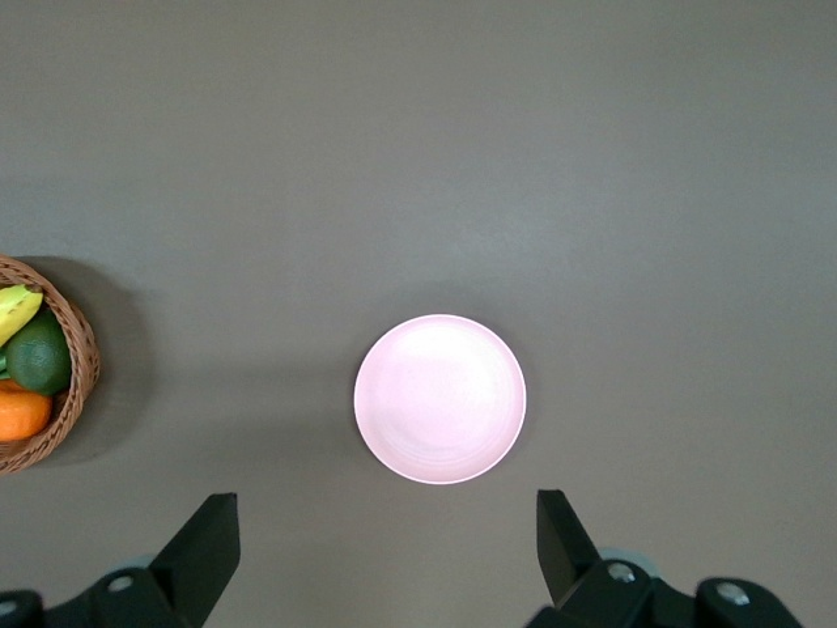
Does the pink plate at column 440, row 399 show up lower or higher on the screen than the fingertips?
higher
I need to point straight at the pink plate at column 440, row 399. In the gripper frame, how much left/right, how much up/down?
36 mm to the right, then 89 mm down
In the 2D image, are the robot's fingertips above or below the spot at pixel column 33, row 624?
above
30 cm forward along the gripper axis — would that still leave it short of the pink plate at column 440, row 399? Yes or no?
yes
